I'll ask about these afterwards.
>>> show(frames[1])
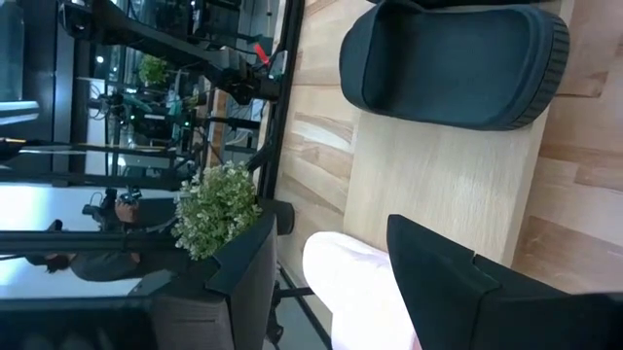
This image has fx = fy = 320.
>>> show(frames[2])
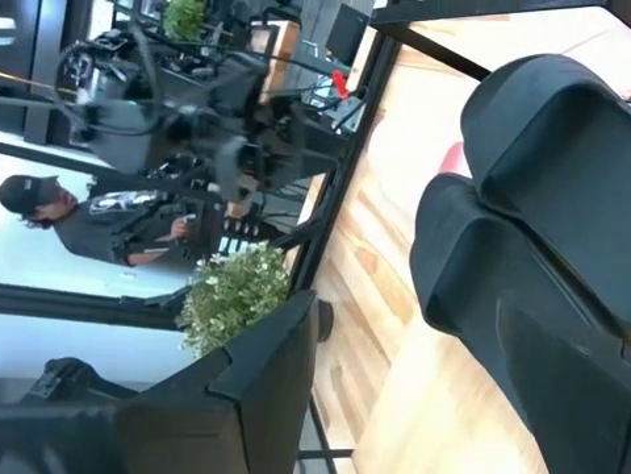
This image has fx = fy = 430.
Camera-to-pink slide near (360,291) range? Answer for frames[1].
24.1cm

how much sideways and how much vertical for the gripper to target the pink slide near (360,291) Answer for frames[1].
right 2.8cm; down 11.3cm

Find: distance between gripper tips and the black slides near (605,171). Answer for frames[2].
17.3cm

